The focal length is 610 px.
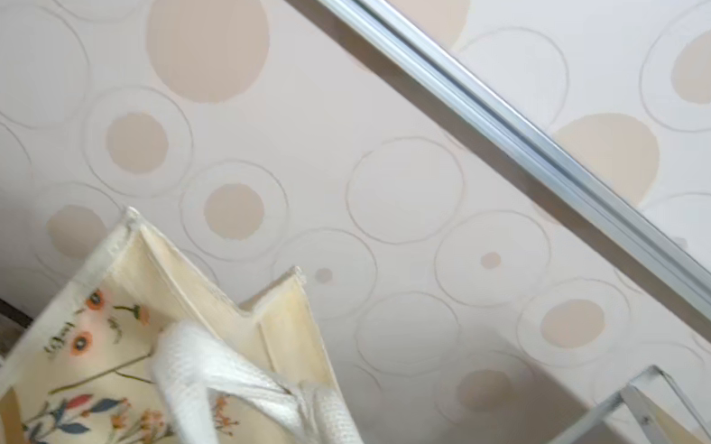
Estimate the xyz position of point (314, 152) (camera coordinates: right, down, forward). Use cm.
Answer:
(-4.3, -6.0, 55.7)

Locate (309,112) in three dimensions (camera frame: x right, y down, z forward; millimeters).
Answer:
(-45, -91, 539)

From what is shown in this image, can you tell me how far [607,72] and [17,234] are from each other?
54.7 cm

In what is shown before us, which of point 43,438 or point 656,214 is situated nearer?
point 43,438

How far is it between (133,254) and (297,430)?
3.99 inches

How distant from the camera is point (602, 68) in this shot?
0.557 meters

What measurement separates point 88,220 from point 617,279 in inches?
20.20

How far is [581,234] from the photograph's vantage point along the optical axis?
2.081 feet

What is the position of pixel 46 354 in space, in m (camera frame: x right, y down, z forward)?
(-0.156, 0.063, 0.279)

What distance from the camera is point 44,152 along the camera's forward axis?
512 mm

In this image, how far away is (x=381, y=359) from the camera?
68.1cm

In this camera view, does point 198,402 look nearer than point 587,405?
Yes

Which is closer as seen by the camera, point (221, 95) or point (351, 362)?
point (221, 95)

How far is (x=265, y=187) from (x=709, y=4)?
0.370 m

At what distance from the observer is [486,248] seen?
2.066 ft

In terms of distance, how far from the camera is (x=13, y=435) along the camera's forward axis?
27.8cm

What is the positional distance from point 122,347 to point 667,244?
49.0 centimetres

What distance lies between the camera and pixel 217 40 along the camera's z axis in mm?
496

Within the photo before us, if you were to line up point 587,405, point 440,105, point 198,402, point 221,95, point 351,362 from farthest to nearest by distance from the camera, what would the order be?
point 587,405, point 351,362, point 440,105, point 221,95, point 198,402

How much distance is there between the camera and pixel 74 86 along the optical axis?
490 millimetres

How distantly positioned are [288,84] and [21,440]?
34.6 cm

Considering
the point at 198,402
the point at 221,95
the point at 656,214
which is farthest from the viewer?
the point at 656,214

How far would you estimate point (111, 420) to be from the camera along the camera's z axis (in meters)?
0.272
